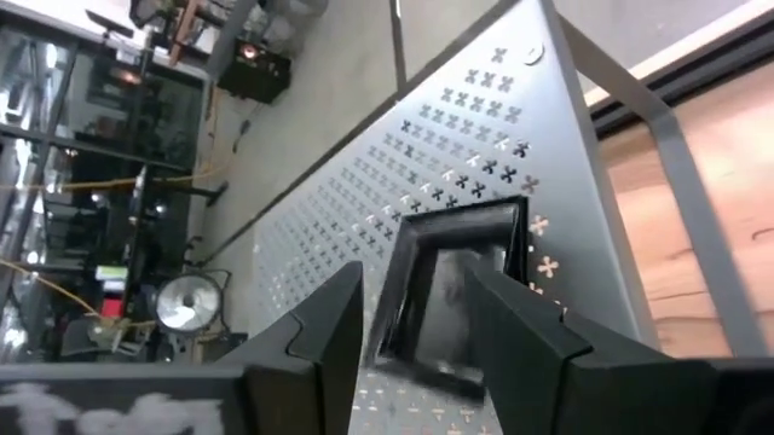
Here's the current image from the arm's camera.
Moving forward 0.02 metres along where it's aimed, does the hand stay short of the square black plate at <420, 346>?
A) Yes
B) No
A)

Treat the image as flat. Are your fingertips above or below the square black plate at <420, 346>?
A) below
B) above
B)

